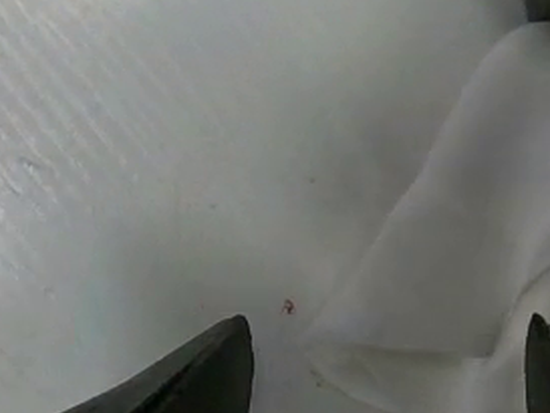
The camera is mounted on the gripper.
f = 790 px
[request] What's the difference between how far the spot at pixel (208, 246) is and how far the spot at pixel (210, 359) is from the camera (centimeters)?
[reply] around 3.6 centimeters
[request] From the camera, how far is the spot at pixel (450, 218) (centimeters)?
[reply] around 16.6 centimeters
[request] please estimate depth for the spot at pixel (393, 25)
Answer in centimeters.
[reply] around 16.4 centimeters
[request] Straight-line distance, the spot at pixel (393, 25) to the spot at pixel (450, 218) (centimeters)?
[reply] around 4.2 centimeters
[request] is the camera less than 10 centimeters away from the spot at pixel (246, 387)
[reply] no
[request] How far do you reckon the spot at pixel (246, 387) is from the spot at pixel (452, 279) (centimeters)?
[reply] around 4.9 centimeters
